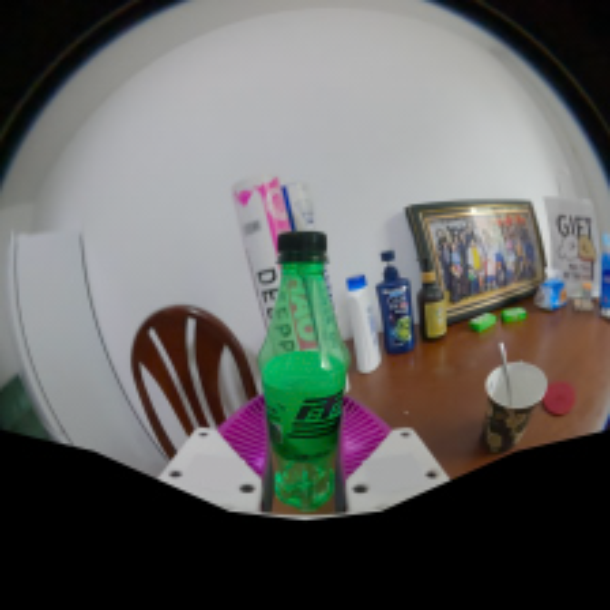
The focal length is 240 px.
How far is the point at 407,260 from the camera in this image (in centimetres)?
66.1

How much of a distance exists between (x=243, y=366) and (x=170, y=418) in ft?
2.027

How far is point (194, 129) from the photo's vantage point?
0.593 meters

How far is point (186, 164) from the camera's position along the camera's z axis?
0.626m

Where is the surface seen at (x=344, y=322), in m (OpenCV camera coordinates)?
(0.117, 0.055, 0.711)

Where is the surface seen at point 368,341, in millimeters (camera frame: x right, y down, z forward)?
(134, 79, 488)

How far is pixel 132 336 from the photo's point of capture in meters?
0.778

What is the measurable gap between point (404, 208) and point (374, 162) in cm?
16.8

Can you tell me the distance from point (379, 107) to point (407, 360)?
785mm

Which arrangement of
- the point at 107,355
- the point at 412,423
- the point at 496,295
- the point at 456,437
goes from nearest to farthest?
the point at 456,437
the point at 412,423
the point at 496,295
the point at 107,355

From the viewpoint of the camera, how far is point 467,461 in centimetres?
18.9

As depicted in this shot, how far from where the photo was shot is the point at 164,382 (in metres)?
0.609

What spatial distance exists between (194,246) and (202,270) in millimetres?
85

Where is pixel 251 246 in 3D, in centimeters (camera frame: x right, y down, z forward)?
(-6.8, -7.4, 29.4)

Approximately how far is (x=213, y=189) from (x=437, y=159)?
73.2 centimetres

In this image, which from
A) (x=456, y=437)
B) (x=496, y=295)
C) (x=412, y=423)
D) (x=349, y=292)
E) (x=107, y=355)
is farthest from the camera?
(x=107, y=355)

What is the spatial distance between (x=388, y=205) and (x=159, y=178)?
0.781 metres

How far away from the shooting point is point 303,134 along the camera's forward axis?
59.4 cm

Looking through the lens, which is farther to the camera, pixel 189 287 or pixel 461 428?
pixel 189 287

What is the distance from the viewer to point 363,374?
19.52 inches

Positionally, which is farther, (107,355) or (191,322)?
(107,355)

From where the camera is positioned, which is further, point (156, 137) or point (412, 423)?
point (156, 137)

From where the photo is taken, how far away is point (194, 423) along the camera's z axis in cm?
64.0
